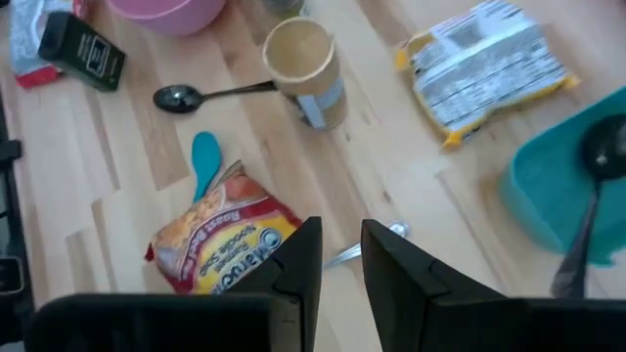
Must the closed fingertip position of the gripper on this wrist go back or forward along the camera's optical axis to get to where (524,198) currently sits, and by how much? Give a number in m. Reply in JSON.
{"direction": "forward", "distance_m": 0.128}

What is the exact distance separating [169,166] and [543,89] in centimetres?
39.3

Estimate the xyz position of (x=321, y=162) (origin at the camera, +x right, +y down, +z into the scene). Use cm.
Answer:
(0.8, -1.6, 33.9)

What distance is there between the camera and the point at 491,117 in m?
0.313

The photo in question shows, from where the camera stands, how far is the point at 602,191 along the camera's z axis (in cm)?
27.8

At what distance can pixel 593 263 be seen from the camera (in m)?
0.222

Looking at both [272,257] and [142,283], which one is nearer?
[272,257]

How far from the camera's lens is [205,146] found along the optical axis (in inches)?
13.99

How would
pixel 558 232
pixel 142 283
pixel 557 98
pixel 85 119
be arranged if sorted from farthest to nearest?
1. pixel 85 119
2. pixel 142 283
3. pixel 557 98
4. pixel 558 232

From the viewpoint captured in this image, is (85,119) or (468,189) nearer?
(468,189)

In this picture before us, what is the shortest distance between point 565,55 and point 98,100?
54.7 cm

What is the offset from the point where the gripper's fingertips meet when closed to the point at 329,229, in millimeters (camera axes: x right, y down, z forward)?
(5, 34, 213)

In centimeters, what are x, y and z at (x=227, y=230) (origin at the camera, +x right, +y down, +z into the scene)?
(-8.0, 4.9, 29.6)

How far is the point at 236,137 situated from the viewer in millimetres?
366

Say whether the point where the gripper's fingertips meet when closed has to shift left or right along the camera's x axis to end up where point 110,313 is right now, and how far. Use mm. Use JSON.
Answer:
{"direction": "left", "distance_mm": 33}

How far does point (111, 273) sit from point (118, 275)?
0.011 metres

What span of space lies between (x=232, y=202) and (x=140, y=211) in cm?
13.9

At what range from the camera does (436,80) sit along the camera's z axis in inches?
11.48

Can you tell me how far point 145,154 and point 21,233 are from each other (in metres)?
0.190

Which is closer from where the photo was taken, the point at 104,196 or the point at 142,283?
the point at 142,283

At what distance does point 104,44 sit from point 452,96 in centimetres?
40.8

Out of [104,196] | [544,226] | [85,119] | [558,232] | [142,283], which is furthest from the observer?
[85,119]

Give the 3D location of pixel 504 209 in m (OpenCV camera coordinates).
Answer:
(0.178, 0.030, 0.294)

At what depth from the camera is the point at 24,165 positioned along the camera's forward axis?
0.418m

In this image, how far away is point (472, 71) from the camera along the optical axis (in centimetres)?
28.1

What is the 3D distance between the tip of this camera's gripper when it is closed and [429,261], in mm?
40

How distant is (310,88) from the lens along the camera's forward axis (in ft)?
0.827
